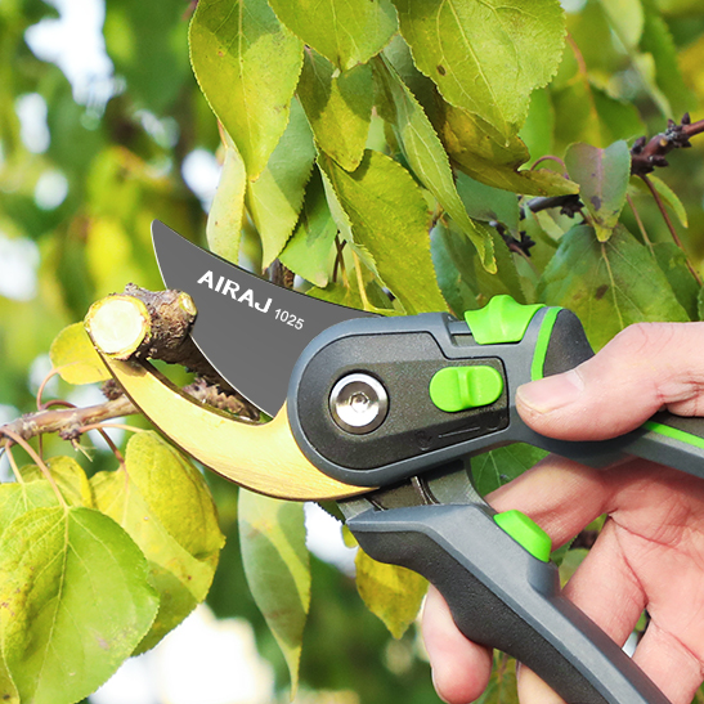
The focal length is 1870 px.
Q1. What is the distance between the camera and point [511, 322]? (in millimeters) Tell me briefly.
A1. 417 mm from the camera.

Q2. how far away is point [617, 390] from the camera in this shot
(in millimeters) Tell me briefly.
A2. Close to 405 mm.

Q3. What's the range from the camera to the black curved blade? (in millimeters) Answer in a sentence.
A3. The camera is 428 mm from the black curved blade.

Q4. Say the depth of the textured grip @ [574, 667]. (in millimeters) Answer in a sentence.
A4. The textured grip @ [574, 667] sits about 415 mm away.

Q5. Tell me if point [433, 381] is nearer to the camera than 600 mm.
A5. Yes

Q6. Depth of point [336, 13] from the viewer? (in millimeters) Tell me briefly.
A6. Close to 395 mm.

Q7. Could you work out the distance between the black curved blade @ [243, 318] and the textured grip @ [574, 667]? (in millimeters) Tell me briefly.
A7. Roughly 109 mm in a straight line.

